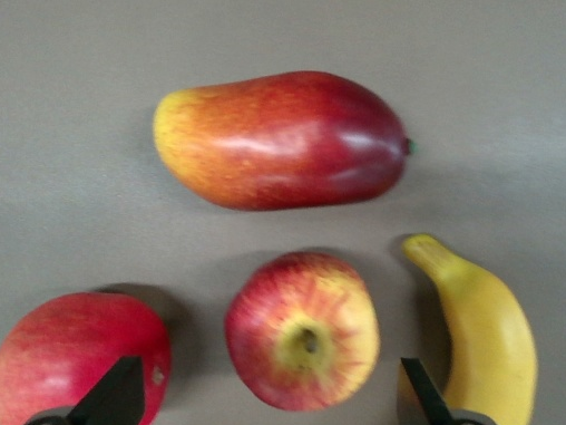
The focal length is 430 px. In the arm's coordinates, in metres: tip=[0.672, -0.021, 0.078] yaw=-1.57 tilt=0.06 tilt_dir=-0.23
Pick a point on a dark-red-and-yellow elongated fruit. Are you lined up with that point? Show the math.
Dark-red-and-yellow elongated fruit: pixel (284, 139)
Spot straight below the gripper: (272, 364)
Offset right in the picture ~ 0.007 m
Offset up in the picture ~ 0.095 m
Picture right, in the arm's axes = (cos(yaw), sin(yaw)) = (cos(-1.57), sin(-1.57)) = (0.001, -1.000)
Picture up, in the arm's axes = (-sin(yaw), cos(yaw)) = (1.000, 0.001)
Move = offset right * picture right + offset up * picture up = 0.007 * (0.001, -1.000) + 0.095 * (1.000, 0.001) = (0.095, -0.007) m
Target = tip + move = (0.672, -0.021) + (0.095, -0.007) = (0.767, -0.028) m
Distance to move = sqrt(0.095**2 + (-0.007)**2) = 0.095 m
Lined up (within 0.02 m)? 0.095 >= 0.02, so no
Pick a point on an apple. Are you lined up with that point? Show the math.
Apple: pixel (304, 331)
Spot straight below the gripper: (272, 364)
Offset right in the picture ~ 0.014 m
Offset up in the picture ~ 0.012 m
Picture right, in the arm's axes = (cos(yaw), sin(yaw)) = (cos(-1.57), sin(-1.57)) = (0.001, -1.000)
Picture up, in the arm's axes = (-sin(yaw), cos(yaw)) = (1.000, 0.001)
Move = offset right * picture right + offset up * picture up = 0.014 * (0.001, -1.000) + 0.012 * (1.000, 0.001) = (0.012, -0.014) m
Target = tip + move = (0.672, -0.021) + (0.012, -0.014) = (0.684, -0.035) m
Distance to move = sqrt(0.012**2 + (-0.014)**2) = 0.018 m
Lined up (within 0.02 m)? 0.018 < 0.02, so yes
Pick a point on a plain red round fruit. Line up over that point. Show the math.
Plain red round fruit: pixel (72, 360)
Spot straight below the gripper: (272, 364)
Offset right in the picture ~ -0.083 m
Offset up in the picture ~ 0.004 m
Picture right, in the arm's axes = (cos(yaw), sin(yaw)) = (cos(-1.57), sin(-1.57)) = (0.001, -1.000)
Picture up, in the arm's axes = (-sin(yaw), cos(yaw)) = (1.000, 0.001)
Move = offset right * picture right + offset up * picture up = -0.083 * (0.001, -1.000) + 0.004 * (1.000, 0.001) = (0.004, 0.083) m
Target = tip + move = (0.672, -0.021) + (0.004, 0.083) = (0.676, 0.062) m
Distance to move = sqrt(0.004**2 + 0.083**2) = 0.083 m
Lined up to begin with (within 0.02 m)? 0.083 >= 0.02, so no
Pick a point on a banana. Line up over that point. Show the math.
Banana: pixel (486, 337)
Spot straight below the gripper: (272, 364)
Offset right in the picture ~ 0.106 m
Offset up in the picture ~ -0.001 m
Picture right, in the arm's axes = (cos(yaw), sin(yaw)) = (cos(-1.57), sin(-1.57)) = (0.001, -1.000)
Picture up, in the arm's axes = (-sin(yaw), cos(yaw)) = (1.000, 0.001)
Move = offset right * picture right + offset up * picture up = 0.106 * (0.001, -1.000) + (-0.001) * (1.000, 0.001) = (-0.001, -0.106) m
Target = tip + move = (0.672, -0.021) + (-0.001, -0.106) = (0.671, -0.127) m
Distance to move = sqrt((-0.001)**2 + (-0.106)**2) = 0.106 m
Lined up to begin with (within 0.02 m)? 0.106 >= 0.02, so no
